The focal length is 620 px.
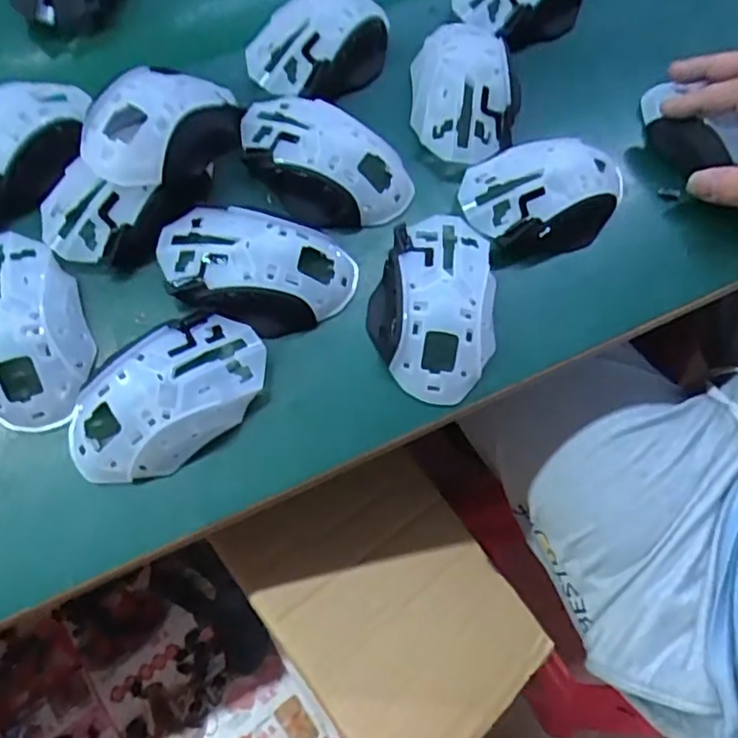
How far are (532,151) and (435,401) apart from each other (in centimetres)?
17.5

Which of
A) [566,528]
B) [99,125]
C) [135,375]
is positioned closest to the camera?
[135,375]

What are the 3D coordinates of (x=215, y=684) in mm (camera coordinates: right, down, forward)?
(-127, 262, 516)

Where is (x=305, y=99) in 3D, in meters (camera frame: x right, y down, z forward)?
(-0.043, -0.180, 0.415)

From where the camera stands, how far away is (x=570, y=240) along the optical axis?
0.400 meters

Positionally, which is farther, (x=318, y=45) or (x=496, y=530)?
(x=496, y=530)

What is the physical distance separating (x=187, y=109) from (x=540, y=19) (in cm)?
27.7

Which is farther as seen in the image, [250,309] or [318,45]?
[318,45]

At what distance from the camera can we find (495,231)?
396mm

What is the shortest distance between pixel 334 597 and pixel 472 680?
0.370ft

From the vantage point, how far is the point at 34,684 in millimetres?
520

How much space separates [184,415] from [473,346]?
0.550ft

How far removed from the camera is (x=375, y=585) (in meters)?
0.438

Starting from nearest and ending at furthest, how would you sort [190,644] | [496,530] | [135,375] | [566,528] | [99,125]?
[135,375], [99,125], [566,528], [190,644], [496,530]

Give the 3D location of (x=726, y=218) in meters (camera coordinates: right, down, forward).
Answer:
(0.239, -0.101, 0.415)

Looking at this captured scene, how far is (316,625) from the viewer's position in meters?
0.404

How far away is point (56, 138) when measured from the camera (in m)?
0.404

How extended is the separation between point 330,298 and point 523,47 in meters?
0.258

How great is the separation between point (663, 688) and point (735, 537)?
11.6cm

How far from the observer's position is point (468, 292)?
0.361m

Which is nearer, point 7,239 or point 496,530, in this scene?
point 7,239

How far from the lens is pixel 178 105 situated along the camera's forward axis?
0.379 metres

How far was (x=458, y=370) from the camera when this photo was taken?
0.364 metres
